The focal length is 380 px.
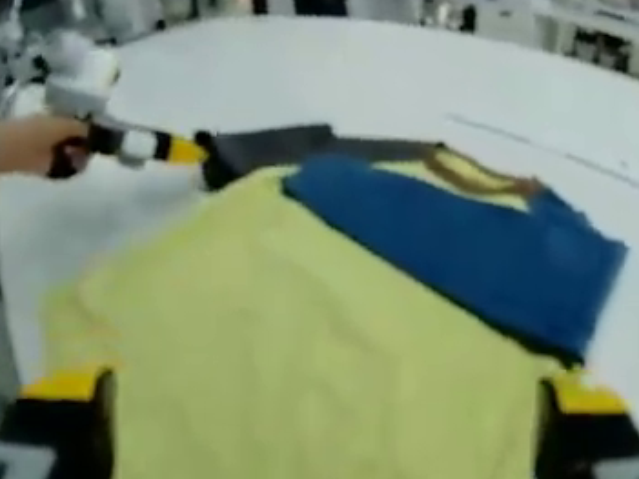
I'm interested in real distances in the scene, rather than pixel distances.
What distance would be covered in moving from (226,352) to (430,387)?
0.425ft

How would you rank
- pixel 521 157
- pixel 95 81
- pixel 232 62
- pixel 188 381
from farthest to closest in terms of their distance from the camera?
pixel 232 62, pixel 521 157, pixel 95 81, pixel 188 381

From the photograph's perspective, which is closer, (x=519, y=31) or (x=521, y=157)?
(x=521, y=157)

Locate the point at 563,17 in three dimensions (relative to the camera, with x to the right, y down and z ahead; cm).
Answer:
(149.0, -130.1, 168.2)

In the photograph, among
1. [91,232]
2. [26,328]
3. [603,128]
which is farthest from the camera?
[603,128]

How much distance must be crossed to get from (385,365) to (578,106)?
587 mm

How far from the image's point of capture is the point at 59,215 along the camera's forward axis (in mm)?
386

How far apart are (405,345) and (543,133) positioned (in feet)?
1.282

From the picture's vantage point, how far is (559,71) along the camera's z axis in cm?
68.5

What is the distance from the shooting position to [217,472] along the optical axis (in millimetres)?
177

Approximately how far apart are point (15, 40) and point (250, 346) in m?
5.948

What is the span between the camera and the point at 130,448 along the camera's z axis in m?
0.186

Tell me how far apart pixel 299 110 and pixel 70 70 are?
345mm

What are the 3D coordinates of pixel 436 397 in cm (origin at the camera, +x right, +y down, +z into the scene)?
(6.7, 9.3, 20.3)

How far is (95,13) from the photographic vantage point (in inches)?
162.55

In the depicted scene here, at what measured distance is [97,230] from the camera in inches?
14.02

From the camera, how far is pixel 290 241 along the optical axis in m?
0.319

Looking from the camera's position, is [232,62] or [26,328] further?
[232,62]

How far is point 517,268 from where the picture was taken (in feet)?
0.870

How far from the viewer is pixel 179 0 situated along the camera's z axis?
4779 millimetres

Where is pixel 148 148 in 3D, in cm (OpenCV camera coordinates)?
(-16.1, -8.3, 32.8)

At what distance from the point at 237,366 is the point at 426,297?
13.6 centimetres

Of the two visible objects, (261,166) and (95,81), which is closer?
(95,81)
